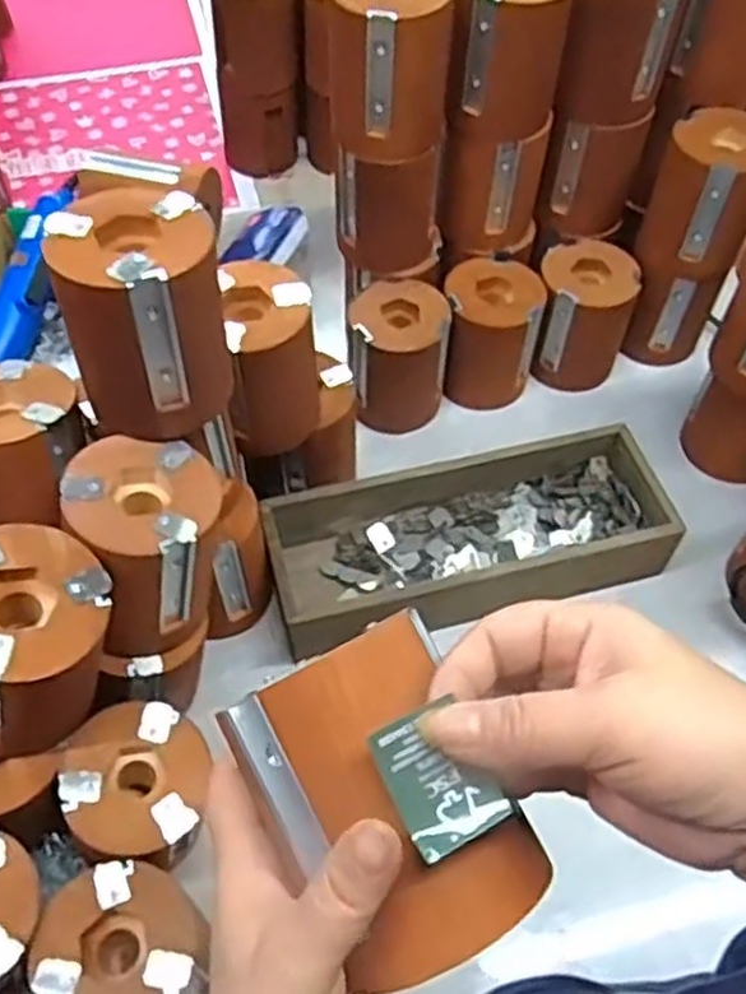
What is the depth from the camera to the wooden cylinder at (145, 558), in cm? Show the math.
Opposite edges: (141, 439), (141, 656)
True size across the view ~ 11.8 cm
Size in the image = 656 - 439 = 217 px
Focal length ~ 870 px
Distance from the camera = focal length * true size / size in the image = 870 * 11.8 / 217 = 47.3 cm
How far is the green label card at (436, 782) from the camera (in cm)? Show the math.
Opposite edges: (400, 718), (476, 840)
True size across the view ~ 4.2 cm
Size in the image = sqrt((476 - 400)**2 + (840 - 718)**2) = 144 px
Distance from the camera = focal length * true size / size in the image = 870 * 4.2 / 144 = 25.4 cm
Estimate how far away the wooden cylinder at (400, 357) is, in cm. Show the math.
Opposite edges: (400, 279), (399, 434)
True size across the view ~ 12.4 cm
Size in the image = sqrt((400 - 399)**2 + (434 - 279)**2) = 155 px
Distance from the camera = focal length * true size / size in the image = 870 * 12.4 / 155 = 69.6 cm
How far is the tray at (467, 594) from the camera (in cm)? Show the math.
Opposite edges: (275, 581), (667, 495)
True size across the view ~ 29.0 cm
Size in the image = sqrt((667 - 275)**2 + (581 - 495)**2) = 401 px
Distance from the camera = focal length * true size / size in the image = 870 * 29.0 / 401 = 62.9 cm
